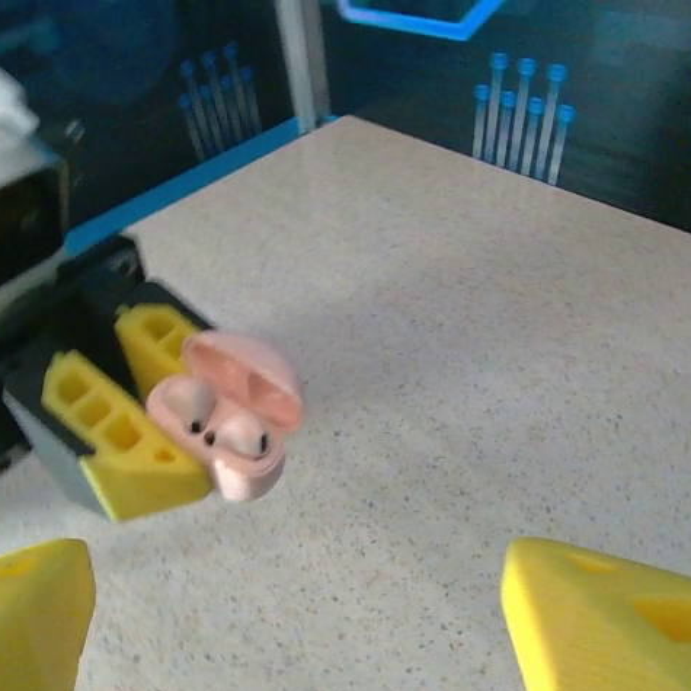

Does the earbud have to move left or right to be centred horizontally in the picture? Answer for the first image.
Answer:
right
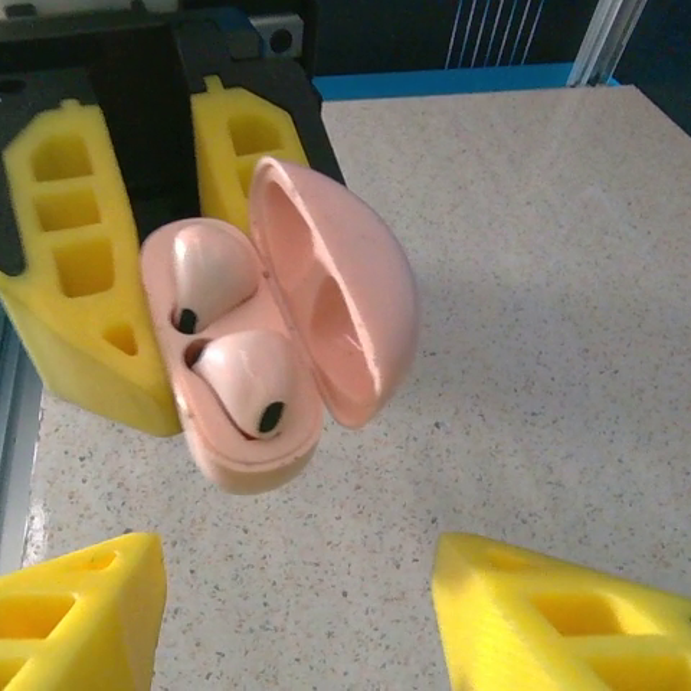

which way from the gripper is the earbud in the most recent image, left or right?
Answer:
left
